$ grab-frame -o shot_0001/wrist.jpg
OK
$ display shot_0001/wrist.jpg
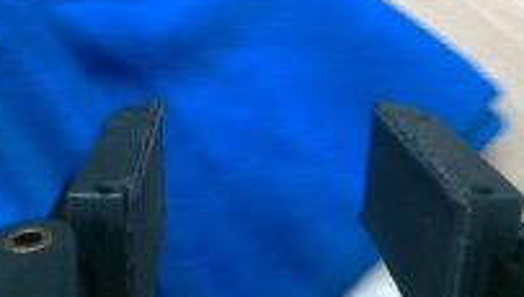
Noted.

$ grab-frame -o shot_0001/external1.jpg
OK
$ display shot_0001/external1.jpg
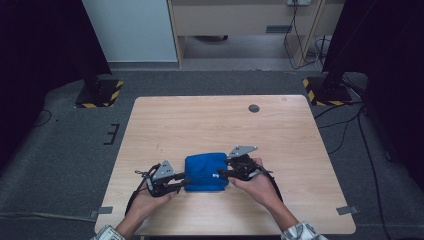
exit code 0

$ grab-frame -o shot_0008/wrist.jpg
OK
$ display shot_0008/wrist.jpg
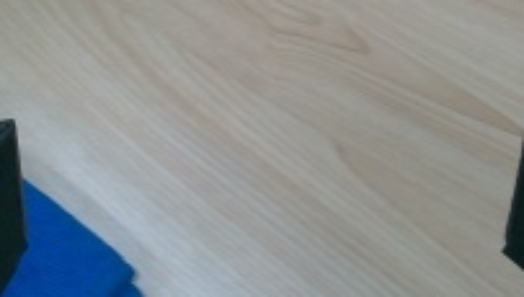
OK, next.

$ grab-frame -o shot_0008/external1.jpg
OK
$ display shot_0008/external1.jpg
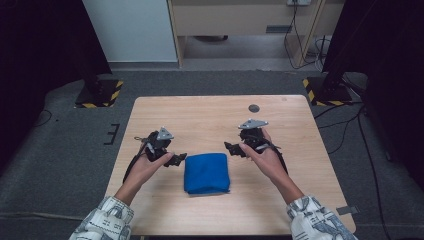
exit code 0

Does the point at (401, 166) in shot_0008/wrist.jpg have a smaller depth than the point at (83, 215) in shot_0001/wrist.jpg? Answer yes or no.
no

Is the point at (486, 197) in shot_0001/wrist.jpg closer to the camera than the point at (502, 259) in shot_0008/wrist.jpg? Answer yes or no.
yes

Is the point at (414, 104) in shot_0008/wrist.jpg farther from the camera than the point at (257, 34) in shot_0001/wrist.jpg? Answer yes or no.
yes

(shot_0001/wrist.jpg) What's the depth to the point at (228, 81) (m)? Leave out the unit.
0.168

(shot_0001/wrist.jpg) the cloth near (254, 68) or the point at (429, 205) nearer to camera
point at (429, 205)

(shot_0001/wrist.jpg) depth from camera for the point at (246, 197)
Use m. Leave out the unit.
0.155

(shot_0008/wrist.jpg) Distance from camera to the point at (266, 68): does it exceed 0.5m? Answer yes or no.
no

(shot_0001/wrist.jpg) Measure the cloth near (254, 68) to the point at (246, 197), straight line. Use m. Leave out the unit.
0.039

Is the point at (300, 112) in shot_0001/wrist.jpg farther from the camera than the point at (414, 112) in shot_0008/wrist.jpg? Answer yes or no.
no

